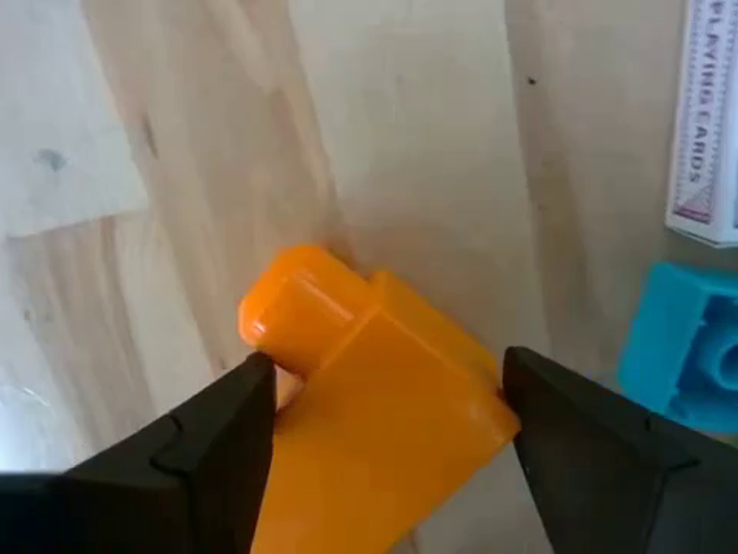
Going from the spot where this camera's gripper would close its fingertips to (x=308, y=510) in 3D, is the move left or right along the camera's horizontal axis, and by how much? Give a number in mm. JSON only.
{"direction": "left", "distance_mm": 18}

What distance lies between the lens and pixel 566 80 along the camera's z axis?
11.0cm

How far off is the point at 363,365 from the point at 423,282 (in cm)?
3.6

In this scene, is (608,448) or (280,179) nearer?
(608,448)

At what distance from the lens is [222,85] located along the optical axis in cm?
10.9

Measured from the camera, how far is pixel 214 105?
110mm

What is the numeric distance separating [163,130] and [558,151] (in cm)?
9.0

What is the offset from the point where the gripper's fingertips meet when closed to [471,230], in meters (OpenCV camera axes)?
(0.019, -0.031, 0.010)

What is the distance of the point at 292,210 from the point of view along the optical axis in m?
0.118

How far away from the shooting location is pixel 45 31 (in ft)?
0.343

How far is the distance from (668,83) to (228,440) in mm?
115

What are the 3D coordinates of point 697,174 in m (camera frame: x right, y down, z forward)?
(0.068, -0.021, 0.106)

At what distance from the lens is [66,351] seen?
12.8cm

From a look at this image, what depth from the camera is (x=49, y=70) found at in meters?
0.107

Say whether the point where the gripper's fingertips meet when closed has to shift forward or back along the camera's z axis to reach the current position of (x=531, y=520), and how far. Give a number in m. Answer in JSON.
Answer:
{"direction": "forward", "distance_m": 0.038}

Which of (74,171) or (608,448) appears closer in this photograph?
(608,448)

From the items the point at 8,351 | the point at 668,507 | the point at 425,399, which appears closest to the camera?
the point at 668,507

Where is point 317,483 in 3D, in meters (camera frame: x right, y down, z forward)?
(-0.011, 0.042, 0.100)

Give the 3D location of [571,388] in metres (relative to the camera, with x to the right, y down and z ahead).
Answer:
(0.034, 0.019, 0.084)

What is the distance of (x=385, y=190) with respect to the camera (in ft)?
0.382

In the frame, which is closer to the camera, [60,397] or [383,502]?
[383,502]

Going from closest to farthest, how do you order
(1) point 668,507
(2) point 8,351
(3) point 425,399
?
(1) point 668,507 → (3) point 425,399 → (2) point 8,351

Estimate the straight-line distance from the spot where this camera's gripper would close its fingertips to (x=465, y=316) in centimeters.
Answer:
2.7

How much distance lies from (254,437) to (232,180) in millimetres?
60

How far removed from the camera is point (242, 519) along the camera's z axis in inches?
3.11

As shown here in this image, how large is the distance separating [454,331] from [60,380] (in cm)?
10.6
